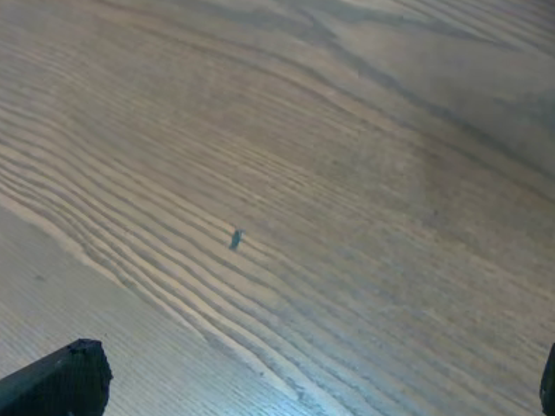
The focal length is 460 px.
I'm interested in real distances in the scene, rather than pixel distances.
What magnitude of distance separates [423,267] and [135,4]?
1.117ft

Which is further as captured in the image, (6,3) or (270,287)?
(6,3)

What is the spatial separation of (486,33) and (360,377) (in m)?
0.26

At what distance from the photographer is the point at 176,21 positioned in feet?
1.33

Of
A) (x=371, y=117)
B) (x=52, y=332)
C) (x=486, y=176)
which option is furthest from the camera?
(x=52, y=332)

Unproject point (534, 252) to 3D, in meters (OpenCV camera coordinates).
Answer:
(0.168, 0.029, 0.284)

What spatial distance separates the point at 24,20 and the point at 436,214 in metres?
0.42

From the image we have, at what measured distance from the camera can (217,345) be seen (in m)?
0.33

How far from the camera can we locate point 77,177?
39.6 centimetres

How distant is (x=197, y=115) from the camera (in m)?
0.38

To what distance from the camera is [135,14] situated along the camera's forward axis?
0.42 m

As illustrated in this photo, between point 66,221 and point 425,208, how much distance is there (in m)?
0.29

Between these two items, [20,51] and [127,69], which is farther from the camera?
[20,51]

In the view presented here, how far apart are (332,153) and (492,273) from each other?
0.458ft

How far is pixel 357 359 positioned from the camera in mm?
301

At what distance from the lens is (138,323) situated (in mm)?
351

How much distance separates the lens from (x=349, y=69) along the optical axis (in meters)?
0.35

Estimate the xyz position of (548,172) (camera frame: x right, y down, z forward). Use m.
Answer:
(0.184, -0.024, 0.293)

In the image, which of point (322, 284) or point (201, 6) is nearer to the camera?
point (322, 284)

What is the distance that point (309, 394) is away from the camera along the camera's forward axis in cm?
30.5

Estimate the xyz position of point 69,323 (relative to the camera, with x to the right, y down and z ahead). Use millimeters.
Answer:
(-160, 90, 367)

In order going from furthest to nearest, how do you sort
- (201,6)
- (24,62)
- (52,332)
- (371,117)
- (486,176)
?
(24,62), (201,6), (52,332), (371,117), (486,176)

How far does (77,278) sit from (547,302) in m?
0.34
